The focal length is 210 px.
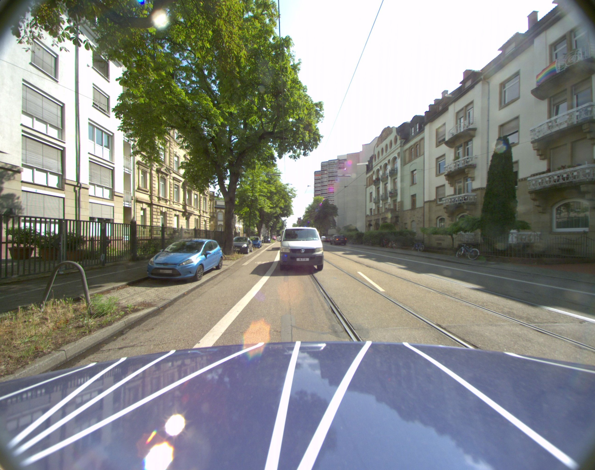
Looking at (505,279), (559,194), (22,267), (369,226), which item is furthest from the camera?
(369,226)

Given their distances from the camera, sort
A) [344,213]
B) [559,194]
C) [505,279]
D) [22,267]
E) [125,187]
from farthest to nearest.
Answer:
[344,213] > [125,187] > [559,194] > [505,279] > [22,267]

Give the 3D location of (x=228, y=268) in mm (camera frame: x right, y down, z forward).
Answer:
(-3705, 1634, 11034)

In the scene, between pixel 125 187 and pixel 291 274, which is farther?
pixel 125 187

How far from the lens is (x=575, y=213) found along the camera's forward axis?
1328 centimetres

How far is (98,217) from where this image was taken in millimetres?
15557

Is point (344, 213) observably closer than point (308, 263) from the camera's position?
No

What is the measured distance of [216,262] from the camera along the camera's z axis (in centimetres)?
931

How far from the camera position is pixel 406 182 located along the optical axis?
31.3m

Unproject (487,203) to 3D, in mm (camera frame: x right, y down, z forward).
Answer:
(11666, -2067, 12935)

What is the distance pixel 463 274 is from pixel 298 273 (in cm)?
706

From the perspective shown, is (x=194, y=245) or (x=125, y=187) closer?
(x=194, y=245)

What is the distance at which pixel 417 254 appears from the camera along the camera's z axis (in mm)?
17149

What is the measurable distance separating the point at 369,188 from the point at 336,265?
3851cm

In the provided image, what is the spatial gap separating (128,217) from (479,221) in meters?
28.2

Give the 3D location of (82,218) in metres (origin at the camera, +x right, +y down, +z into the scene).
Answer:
(-14.78, -1.31, 14.29)

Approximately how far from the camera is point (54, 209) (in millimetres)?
12622

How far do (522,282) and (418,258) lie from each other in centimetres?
794

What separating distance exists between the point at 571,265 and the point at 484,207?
4697mm

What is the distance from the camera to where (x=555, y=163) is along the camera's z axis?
13.9 meters

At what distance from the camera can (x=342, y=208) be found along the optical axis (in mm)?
74781

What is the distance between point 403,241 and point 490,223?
14187 mm

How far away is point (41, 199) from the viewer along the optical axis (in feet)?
39.0
